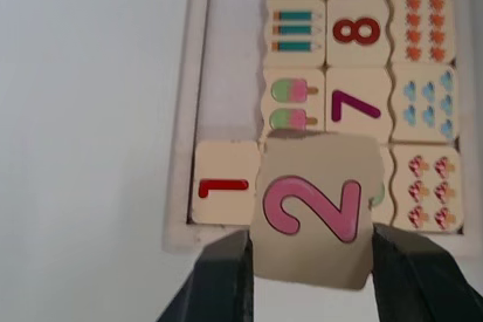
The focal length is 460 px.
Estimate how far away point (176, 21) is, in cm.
21.5
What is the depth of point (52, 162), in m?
0.201
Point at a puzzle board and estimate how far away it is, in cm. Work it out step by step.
Position in the image: (282, 21)
Endpoints: (180, 84), (473, 84)
Size in pixels = 473 - 180 = 293 px
True size ≈ 12.9 cm
Depth = focal length · true size / size in pixels = 460 · 12.9 / 293 = 20.3 cm
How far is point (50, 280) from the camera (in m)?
0.188
